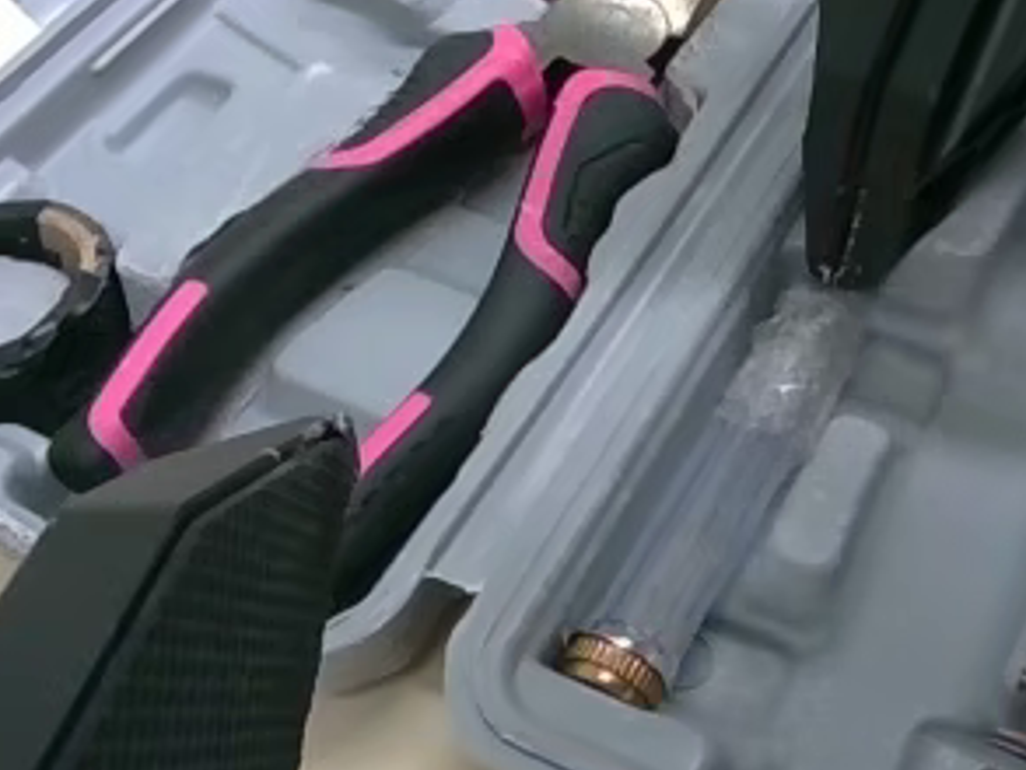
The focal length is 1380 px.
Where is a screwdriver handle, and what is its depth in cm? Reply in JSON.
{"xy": [463, 110], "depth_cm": 22.3}
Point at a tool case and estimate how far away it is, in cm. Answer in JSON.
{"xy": [1003, 442], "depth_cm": 19.3}
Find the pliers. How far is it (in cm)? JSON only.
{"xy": [565, 85], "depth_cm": 22.6}
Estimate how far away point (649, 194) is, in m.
0.212
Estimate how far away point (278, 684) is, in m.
0.087
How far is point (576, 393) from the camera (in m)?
0.186
